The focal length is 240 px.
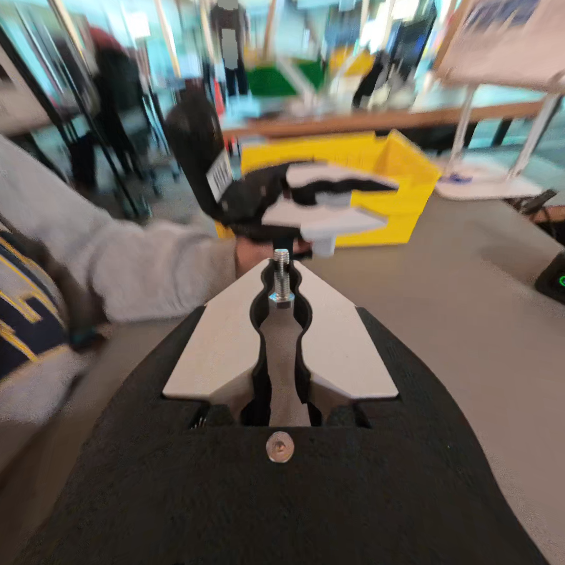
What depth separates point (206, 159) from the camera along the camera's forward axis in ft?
0.660

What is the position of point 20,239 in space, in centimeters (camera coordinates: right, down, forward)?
(-28.7, -4.7, 26.0)

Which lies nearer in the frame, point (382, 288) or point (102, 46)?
point (382, 288)

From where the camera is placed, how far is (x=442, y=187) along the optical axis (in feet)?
1.551

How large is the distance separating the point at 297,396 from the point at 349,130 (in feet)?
2.039

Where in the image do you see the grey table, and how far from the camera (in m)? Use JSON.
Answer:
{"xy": [458, 321], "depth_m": 0.254}

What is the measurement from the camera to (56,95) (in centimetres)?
156.3

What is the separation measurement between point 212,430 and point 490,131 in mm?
3910

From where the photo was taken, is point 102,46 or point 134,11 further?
point 134,11

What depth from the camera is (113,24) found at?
11.565 feet

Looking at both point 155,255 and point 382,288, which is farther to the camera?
point 382,288

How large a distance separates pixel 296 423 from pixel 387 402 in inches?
6.32

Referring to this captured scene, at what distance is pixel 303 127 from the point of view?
572 millimetres

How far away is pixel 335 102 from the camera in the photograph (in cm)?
69.6

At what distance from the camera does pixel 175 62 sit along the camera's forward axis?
12.793 feet

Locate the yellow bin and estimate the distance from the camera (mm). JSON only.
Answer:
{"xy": [399, 211], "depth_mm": 315}

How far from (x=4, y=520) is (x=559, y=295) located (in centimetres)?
52.7

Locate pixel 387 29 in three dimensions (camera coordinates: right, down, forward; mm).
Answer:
(1831, -4419, 4137)

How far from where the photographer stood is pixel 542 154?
2179mm
